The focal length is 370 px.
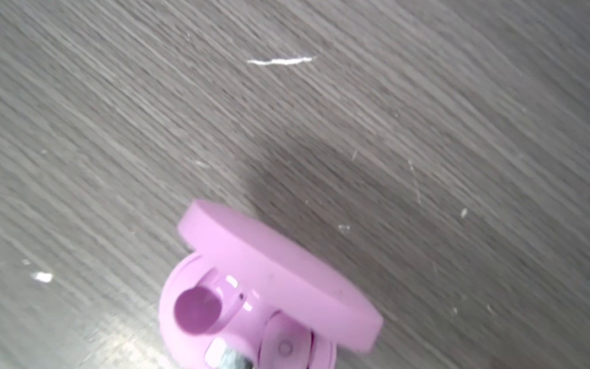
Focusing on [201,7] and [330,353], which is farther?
[201,7]

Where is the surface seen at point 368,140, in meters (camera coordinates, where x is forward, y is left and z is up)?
(0.136, -0.026, 0.015)

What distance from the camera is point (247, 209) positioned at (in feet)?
0.446

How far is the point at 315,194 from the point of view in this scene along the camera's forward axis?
5.33 inches

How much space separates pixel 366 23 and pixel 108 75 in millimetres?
98

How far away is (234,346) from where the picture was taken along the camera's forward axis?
114 mm

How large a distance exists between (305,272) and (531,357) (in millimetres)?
99

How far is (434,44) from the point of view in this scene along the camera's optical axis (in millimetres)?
137

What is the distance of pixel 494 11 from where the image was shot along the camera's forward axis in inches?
5.39

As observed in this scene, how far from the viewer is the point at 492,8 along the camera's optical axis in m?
0.137

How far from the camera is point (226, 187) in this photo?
137mm

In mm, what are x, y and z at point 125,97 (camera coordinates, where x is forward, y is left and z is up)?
(140, 64, 30)

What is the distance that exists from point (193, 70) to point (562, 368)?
0.166 m

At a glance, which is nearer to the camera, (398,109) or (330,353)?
(330,353)

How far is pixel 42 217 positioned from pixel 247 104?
0.087 metres

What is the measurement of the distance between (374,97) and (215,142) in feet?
0.198

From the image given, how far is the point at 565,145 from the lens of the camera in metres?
0.133

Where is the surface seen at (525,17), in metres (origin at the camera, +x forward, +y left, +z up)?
(0.136, -0.082, 0.056)

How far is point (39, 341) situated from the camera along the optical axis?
13.6 centimetres

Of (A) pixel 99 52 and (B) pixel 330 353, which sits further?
(A) pixel 99 52

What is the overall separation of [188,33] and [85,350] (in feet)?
0.384
